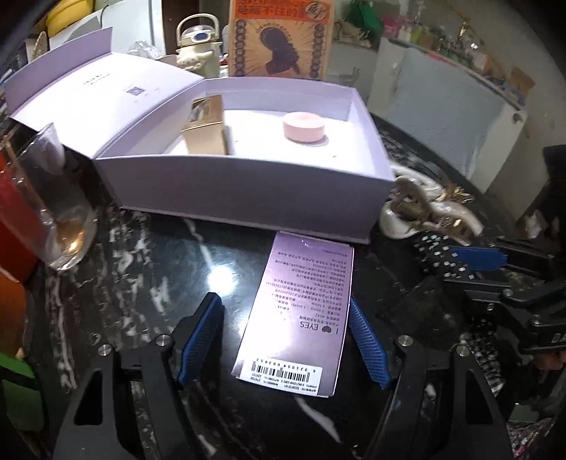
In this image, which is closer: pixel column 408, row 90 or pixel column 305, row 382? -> Pixel column 305, row 382.
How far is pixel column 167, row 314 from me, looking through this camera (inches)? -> 4.5 inches.
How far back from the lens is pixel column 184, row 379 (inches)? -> 2.3 inches.
